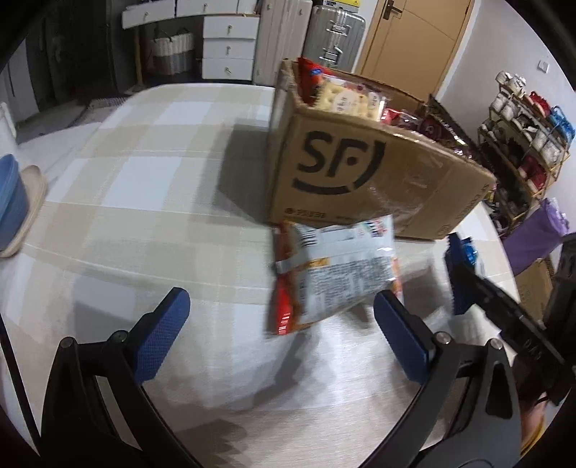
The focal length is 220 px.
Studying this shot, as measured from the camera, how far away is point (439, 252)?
24.0 cm

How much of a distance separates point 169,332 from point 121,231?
15.6 centimetres

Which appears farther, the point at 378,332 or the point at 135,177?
the point at 135,177

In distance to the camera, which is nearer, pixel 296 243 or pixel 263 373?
pixel 263 373

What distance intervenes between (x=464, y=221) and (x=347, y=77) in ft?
1.026

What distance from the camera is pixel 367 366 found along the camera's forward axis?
0.148 metres

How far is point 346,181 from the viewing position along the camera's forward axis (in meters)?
0.166

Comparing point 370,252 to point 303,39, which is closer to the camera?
point 370,252

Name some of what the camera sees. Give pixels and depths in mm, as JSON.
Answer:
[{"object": "white snack bag", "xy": [335, 273], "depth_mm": 146}]

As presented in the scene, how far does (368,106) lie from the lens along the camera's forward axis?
19.0 centimetres

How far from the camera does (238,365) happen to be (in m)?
0.137

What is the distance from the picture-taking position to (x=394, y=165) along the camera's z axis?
151 millimetres

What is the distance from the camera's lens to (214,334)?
0.483 feet

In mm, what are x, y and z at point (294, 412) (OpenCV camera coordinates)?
(8, 134, 120)

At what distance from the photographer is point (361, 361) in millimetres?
150

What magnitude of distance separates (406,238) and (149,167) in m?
0.333

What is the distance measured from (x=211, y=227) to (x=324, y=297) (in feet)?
0.400

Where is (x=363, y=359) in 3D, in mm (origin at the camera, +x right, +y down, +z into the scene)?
(67, 108, 151)
